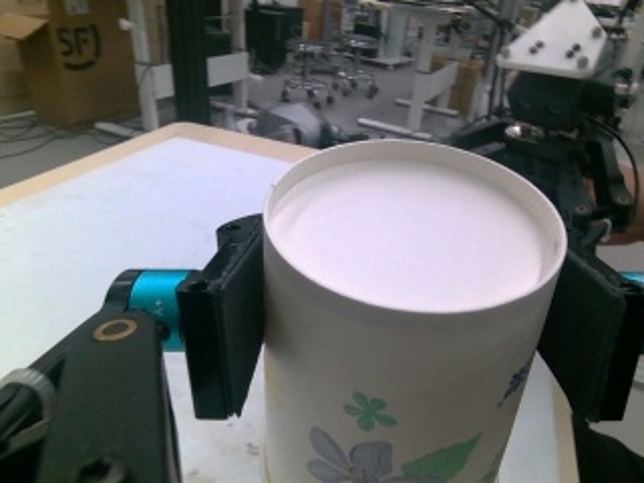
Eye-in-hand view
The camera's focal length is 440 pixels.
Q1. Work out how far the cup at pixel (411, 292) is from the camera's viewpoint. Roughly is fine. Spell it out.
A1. Seven centimetres

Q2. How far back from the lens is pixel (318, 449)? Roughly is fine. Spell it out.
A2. Eight centimetres

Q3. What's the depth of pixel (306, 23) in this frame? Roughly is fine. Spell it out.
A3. Four hundred fourteen centimetres

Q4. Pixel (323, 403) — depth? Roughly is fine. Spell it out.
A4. Eight centimetres

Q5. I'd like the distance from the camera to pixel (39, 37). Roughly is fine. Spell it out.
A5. Two hundred seventeen centimetres

